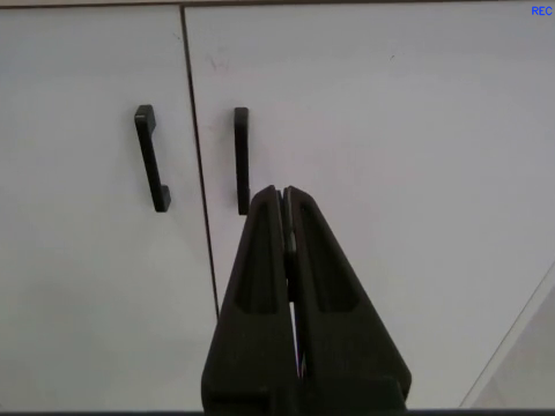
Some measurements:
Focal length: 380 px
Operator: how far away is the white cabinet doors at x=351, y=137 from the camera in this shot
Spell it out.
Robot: Fourteen inches
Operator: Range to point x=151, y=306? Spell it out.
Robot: Nineteen inches
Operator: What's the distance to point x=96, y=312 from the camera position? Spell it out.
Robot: Twenty inches
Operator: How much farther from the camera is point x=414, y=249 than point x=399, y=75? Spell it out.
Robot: Five inches
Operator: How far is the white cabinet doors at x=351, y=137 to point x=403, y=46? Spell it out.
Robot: Three inches
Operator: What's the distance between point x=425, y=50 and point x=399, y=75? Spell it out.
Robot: One inch
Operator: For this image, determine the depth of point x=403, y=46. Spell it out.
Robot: Twelve inches
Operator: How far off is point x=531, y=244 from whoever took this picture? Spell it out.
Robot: Eighteen inches
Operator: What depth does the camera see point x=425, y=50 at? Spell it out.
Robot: Twelve inches
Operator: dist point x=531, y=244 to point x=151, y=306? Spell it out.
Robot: Nineteen inches
